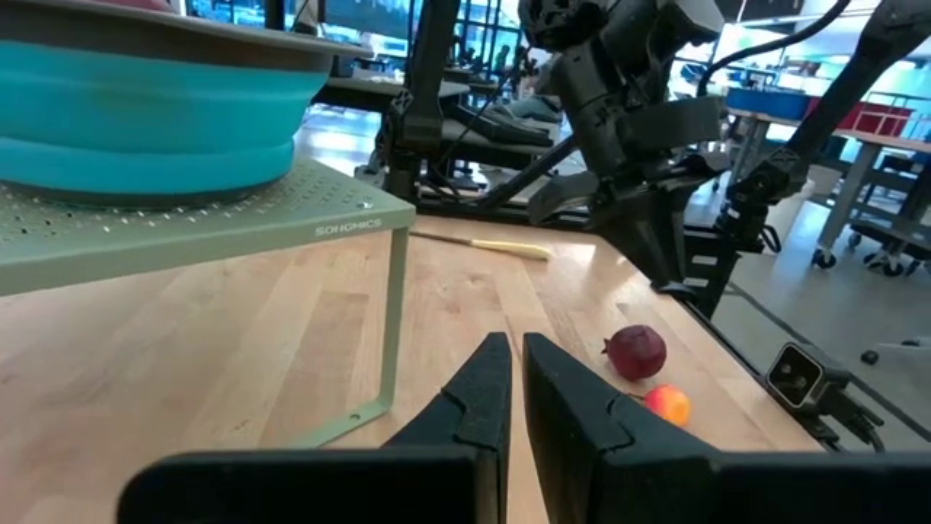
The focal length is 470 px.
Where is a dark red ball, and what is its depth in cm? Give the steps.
Location: (634, 348)
Opposite edges: (622, 328), (652, 375)
Span in pixels = sqrt((652 - 622)^2 + (375 - 328)^2) = 56 px
Actual span ≈ 4.6 cm
Distance from the camera = focal length * actual span / span in pixels = 470 * 4.6 / 56 = 38.6 cm
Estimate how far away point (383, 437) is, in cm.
31.2
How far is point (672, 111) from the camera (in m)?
0.327
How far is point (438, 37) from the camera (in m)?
0.637
